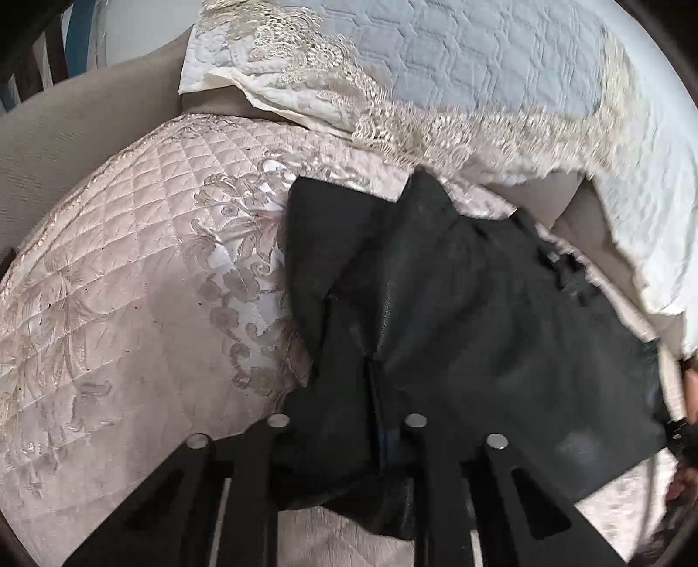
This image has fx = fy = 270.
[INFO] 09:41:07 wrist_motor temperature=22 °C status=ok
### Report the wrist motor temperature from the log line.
22 °C

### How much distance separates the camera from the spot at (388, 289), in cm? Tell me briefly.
Close to 12.9 centimetres.

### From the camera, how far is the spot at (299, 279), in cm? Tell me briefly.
About 13.3 centimetres.

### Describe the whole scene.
A black, leather-like garment lies on a pale pink quilted cover with a floral pattern. Behind it, a light blue and white quilted cover with lace trim is draped over grey-brown upholstery. Dark gripper fingers reach in from the bottom of the view.

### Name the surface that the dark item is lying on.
A pale pink quilted cover

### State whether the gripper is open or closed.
Open

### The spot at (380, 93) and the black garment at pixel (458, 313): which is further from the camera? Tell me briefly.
It would be the spot at (380, 93).

